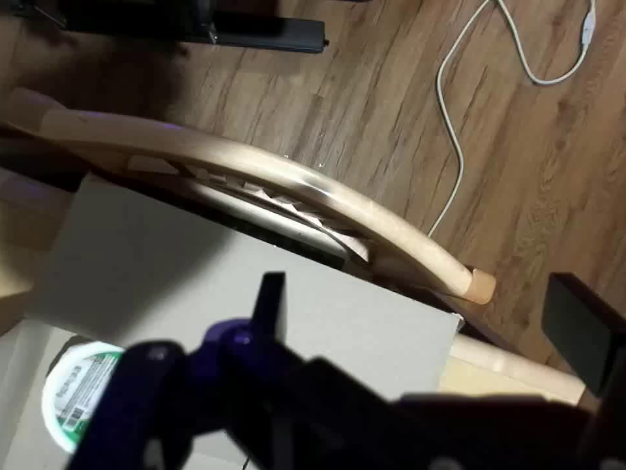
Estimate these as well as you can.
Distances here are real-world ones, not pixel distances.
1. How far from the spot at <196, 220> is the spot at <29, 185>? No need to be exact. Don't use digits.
Twenty centimetres
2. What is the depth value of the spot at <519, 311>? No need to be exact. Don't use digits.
One hundred forty-six centimetres
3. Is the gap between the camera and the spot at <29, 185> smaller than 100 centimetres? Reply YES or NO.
YES
